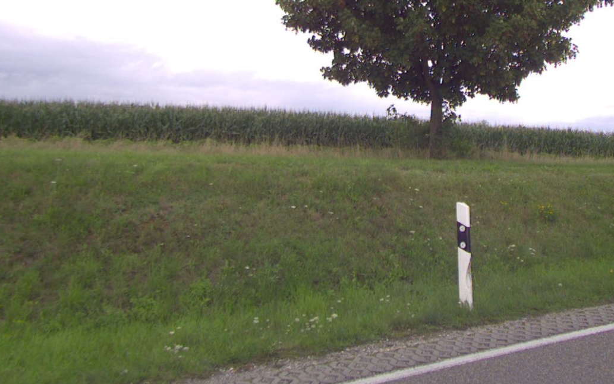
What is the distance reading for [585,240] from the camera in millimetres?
8650

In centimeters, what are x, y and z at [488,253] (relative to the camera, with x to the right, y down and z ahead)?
(253, 83, 809)

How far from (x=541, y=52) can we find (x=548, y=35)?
80cm

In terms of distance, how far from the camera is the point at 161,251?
22.4 feet

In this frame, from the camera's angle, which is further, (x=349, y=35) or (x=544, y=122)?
(x=544, y=122)

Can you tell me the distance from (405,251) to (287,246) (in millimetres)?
1598

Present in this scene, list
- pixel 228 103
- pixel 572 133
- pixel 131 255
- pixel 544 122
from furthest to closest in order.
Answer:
pixel 544 122 → pixel 572 133 → pixel 228 103 → pixel 131 255

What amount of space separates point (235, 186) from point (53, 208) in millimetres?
2260

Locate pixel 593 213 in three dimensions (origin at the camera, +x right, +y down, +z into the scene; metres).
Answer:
(4.80, 0.35, 9.50)

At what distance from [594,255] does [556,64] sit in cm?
879

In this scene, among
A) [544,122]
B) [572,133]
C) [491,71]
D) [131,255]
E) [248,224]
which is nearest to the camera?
[131,255]

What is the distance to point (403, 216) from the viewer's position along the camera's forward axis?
332 inches

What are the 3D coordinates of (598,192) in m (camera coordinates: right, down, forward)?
(5.21, 0.01, 10.07)

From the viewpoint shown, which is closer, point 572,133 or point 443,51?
point 443,51

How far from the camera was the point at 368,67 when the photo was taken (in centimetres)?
1688

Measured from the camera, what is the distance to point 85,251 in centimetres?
658

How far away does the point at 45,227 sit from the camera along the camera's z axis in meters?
6.69

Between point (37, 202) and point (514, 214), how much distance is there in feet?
21.8

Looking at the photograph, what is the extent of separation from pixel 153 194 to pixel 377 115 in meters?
22.5

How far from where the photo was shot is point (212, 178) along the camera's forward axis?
8.19 metres

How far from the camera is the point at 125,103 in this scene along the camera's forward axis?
27853mm

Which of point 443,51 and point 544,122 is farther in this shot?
point 544,122

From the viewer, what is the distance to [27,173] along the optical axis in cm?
729
